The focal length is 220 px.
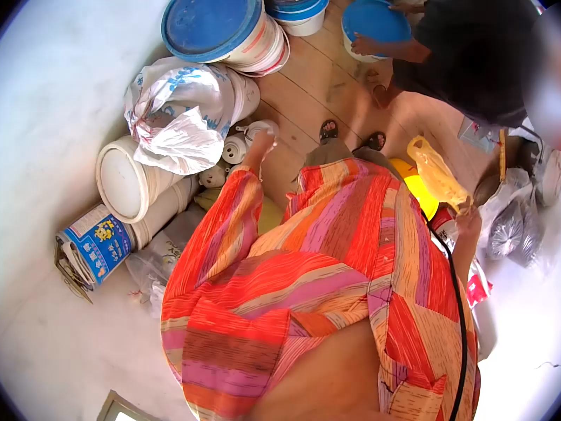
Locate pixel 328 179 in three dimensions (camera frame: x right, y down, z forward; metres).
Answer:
(0.099, -0.064, 0.436)

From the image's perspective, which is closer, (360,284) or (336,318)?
(336,318)

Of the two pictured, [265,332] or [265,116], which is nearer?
[265,332]

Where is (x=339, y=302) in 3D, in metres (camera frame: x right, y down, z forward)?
(0.050, 0.079, 0.168)

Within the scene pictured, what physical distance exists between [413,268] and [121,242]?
39.93 inches

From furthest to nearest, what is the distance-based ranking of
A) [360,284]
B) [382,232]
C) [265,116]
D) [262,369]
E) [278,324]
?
[265,116], [382,232], [360,284], [278,324], [262,369]

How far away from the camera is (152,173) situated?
0.681 metres

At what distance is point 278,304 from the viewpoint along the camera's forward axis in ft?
0.537

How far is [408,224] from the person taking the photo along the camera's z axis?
26.6cm

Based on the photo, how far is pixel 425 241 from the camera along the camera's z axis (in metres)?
0.228

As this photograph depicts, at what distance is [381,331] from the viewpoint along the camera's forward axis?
13.8cm

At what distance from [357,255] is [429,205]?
3.352 ft

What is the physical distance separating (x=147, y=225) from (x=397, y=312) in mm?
1044

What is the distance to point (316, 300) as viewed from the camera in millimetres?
162

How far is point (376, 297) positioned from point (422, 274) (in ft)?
0.245

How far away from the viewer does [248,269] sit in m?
0.199

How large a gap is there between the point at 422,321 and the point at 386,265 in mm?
72

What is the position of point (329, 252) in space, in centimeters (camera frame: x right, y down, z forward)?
(4.6, 3.9, 19.4)

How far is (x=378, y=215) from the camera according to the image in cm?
27.4

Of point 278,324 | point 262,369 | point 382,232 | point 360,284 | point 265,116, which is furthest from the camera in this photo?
point 265,116

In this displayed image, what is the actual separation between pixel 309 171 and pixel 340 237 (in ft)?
0.975

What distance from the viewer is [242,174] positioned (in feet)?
1.484
